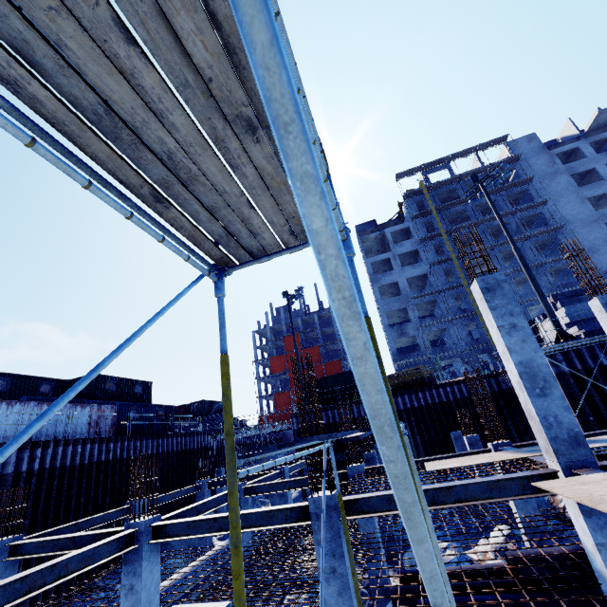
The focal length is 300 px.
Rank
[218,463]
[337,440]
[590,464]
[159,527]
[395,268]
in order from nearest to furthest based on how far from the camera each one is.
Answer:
[590,464] < [159,527] < [337,440] < [218,463] < [395,268]

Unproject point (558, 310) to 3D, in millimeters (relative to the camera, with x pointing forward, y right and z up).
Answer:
(18234, 15300, -427)

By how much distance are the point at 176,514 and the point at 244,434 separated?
25.9 metres

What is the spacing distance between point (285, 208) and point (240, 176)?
526mm

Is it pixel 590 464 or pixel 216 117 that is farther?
pixel 590 464

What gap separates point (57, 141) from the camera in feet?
6.18

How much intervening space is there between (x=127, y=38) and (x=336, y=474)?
6.72m

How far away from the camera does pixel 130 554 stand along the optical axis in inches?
296

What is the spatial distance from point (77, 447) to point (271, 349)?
55352mm

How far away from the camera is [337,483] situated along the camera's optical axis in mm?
5980

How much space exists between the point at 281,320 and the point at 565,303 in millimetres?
63413

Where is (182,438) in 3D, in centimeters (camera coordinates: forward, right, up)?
(2355, -938, -1049)

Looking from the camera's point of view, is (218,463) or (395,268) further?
(395,268)

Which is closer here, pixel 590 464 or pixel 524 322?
pixel 590 464

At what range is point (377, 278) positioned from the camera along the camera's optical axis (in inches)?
1715

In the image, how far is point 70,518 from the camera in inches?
582

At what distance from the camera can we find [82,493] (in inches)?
613

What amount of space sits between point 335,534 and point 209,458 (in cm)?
3020

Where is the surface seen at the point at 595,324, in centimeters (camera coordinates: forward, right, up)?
(1694, 1628, -119)

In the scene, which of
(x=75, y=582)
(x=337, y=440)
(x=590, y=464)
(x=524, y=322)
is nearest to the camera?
(x=590, y=464)

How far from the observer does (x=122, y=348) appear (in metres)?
2.00

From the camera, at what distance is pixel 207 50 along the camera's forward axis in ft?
5.25

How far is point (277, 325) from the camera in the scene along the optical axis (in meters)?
73.2
